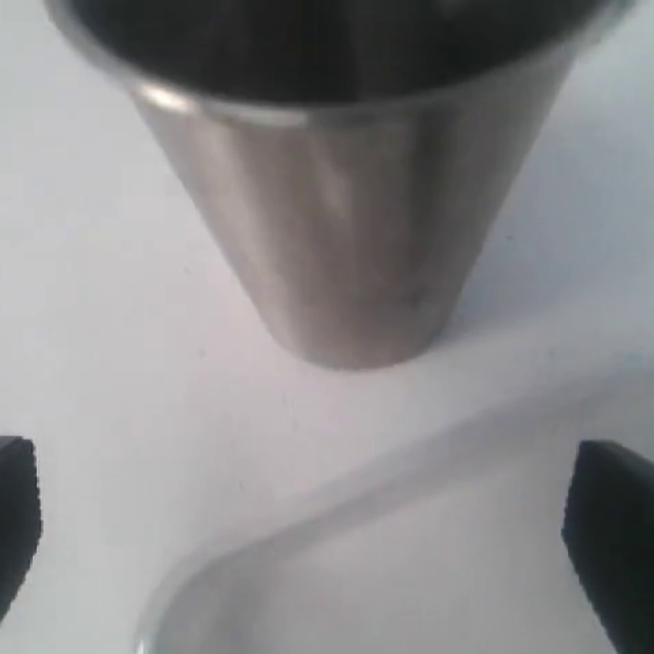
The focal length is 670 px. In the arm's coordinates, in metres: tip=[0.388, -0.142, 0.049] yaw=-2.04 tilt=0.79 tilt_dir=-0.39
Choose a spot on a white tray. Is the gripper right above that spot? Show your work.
White tray: at (427, 552)
Spot straight below the gripper: (317, 517)
Offset right in the picture ≈ 0.026 m
Offset up in the picture ≈ -0.008 m
Picture right, in the arm's axes = (cos(yaw), sin(yaw)) = (cos(-2.04), sin(-2.04)) = (-0.452, -0.892)
Picture up, in the arm's axes = (-sin(yaw), cos(yaw)) = (0.892, -0.452)
Move = offset right × picture right + offset up × picture up = 0.026 × (-0.452, -0.892) + (-0.008) × (0.892, -0.452) = (-0.019, -0.020) m
Goal = tip + move = (0.388, -0.142) + (-0.019, -0.020) = (0.369, -0.162) m
Distance to move = √((-0.019)² + (-0.020)²) = 0.028 m
Lined up (within 0.02 m)? 0.028 ≥ 0.02, so no
